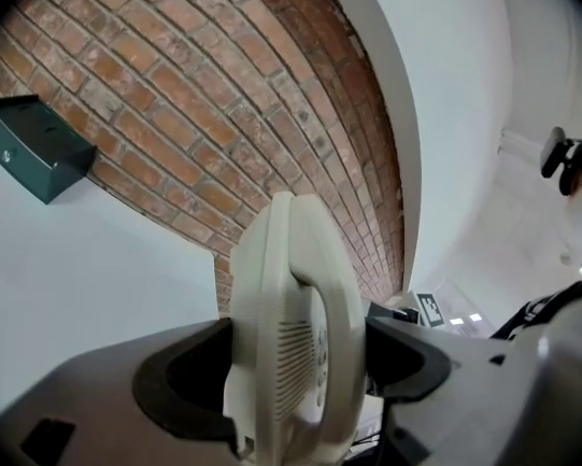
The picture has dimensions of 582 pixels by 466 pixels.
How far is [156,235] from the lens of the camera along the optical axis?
0.344 meters

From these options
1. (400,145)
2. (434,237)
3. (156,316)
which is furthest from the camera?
(434,237)

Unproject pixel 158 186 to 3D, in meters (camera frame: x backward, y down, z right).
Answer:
(-0.319, -0.111, -0.309)

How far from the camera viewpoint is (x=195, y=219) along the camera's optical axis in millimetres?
400

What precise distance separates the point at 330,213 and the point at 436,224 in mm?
716

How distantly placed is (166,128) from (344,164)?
1.592 ft

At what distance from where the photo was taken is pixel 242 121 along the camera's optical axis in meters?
0.319

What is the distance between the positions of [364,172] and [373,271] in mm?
855

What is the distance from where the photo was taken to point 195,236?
0.427m

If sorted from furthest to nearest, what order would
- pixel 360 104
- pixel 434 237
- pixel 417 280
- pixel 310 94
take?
pixel 417 280 → pixel 434 237 → pixel 360 104 → pixel 310 94

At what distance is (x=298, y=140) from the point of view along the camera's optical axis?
39.2cm

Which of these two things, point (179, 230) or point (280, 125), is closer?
point (280, 125)

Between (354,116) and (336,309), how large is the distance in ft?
1.716

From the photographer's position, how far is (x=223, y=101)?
28.0 centimetres

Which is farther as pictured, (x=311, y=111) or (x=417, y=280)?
(x=417, y=280)

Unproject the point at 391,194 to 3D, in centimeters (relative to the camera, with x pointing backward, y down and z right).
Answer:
(-66.6, -18.3, 45.8)

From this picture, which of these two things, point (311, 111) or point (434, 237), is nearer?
point (311, 111)

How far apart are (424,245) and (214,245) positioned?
1.175 m

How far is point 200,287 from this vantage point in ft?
1.218

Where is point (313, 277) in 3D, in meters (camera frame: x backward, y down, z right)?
(-0.089, 0.025, 0.013)

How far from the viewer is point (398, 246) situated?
3.446 ft

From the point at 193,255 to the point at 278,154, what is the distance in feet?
1.160

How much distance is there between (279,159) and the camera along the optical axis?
0.404m
